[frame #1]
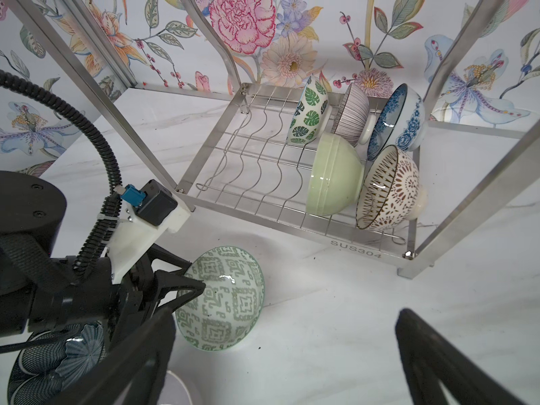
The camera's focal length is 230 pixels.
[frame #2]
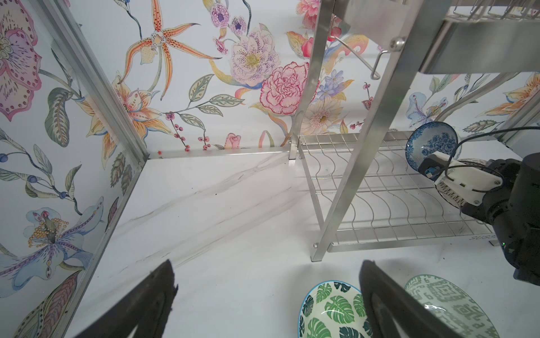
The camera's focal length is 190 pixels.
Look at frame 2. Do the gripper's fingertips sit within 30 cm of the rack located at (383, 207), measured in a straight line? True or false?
false
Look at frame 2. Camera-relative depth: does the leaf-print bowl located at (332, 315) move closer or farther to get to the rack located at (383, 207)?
farther
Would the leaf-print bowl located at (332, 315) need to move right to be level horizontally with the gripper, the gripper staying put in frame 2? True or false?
false
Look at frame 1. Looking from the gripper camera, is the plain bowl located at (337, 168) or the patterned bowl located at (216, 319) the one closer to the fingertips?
plain bowl
